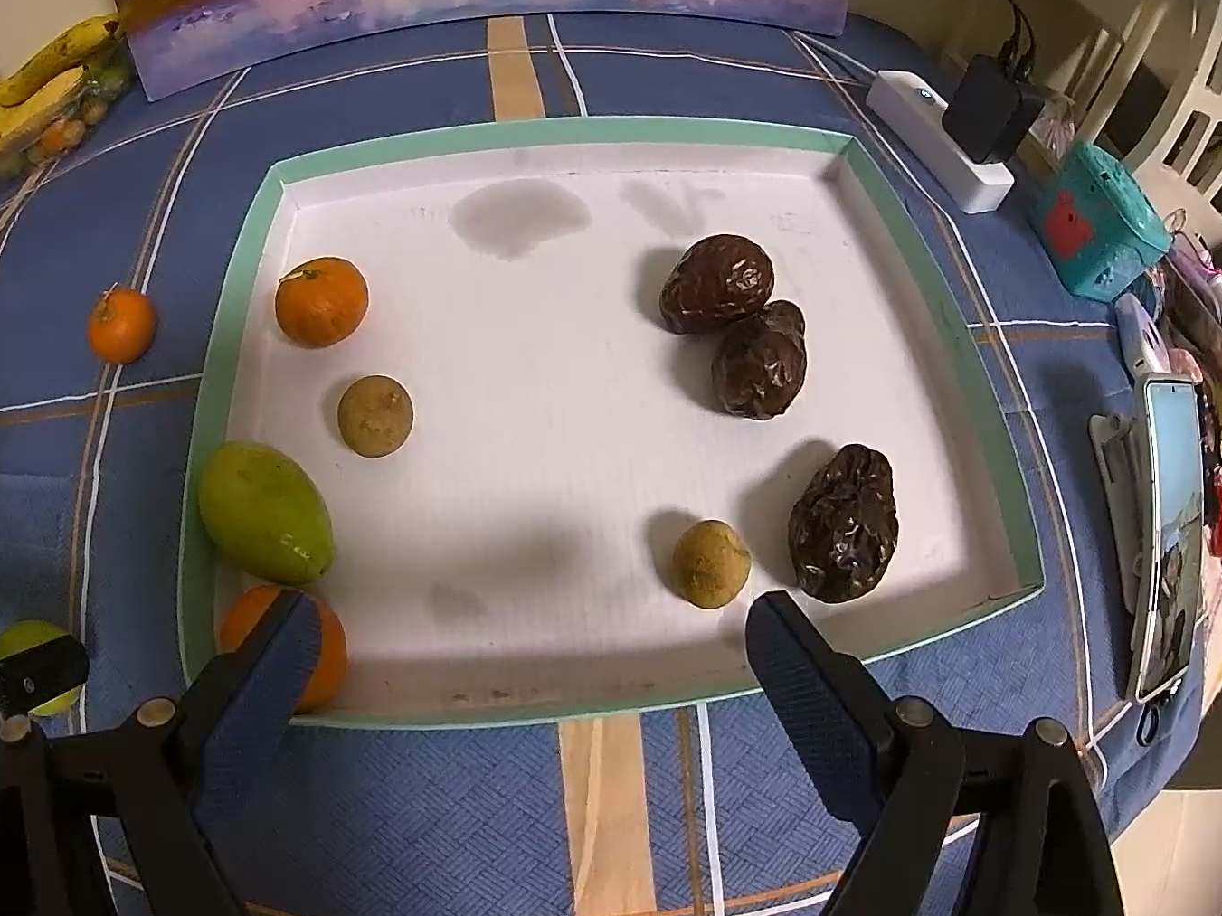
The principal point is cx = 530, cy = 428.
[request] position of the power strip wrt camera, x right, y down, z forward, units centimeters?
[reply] (24.3, -22.5, 24.8)
